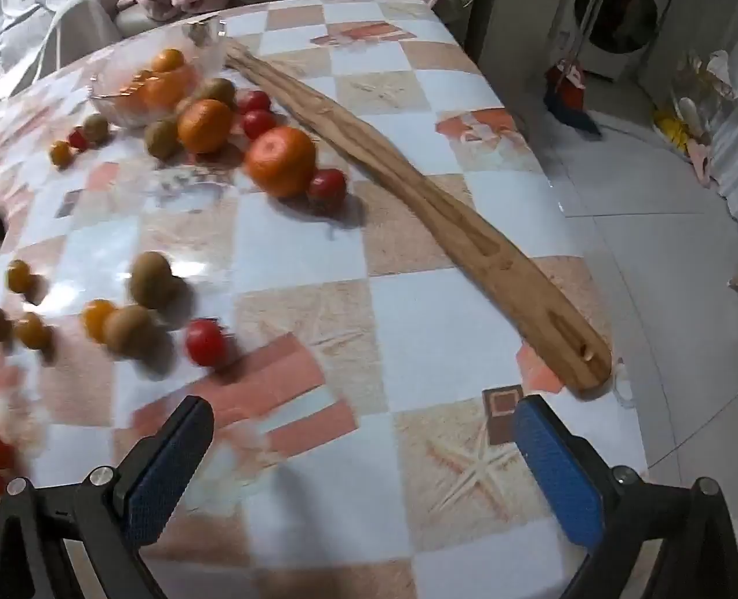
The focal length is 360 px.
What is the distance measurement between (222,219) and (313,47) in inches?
8.52

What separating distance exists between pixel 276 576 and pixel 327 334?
11.1cm

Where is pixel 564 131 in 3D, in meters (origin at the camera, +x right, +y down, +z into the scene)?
(0.774, -0.659, 1.141)

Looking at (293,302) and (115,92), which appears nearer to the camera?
(293,302)

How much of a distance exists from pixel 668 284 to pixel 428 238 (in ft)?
3.907

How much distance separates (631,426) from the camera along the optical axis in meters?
0.137

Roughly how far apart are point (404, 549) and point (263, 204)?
18.4 cm

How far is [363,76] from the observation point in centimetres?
24.8

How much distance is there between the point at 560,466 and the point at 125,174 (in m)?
0.286

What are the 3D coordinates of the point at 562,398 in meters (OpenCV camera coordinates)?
(0.090, 0.046, 0.143)

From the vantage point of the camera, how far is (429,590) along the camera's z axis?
109mm

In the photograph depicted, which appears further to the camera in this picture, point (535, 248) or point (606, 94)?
point (606, 94)

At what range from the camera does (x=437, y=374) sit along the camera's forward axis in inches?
5.92

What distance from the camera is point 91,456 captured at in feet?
0.402

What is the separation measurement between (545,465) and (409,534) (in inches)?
2.74

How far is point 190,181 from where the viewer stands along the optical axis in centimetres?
19.5

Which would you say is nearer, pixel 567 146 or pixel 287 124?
pixel 287 124

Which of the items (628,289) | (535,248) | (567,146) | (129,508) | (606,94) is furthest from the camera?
(606,94)

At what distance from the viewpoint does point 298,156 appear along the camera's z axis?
0.546 feet

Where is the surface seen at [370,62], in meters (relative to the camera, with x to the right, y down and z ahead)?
(0.002, -0.204, 0.259)

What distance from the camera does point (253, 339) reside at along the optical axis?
15.5 centimetres

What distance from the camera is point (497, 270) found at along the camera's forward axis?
0.160 metres

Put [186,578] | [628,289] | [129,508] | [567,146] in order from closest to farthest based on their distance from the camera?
[129,508] → [186,578] → [628,289] → [567,146]
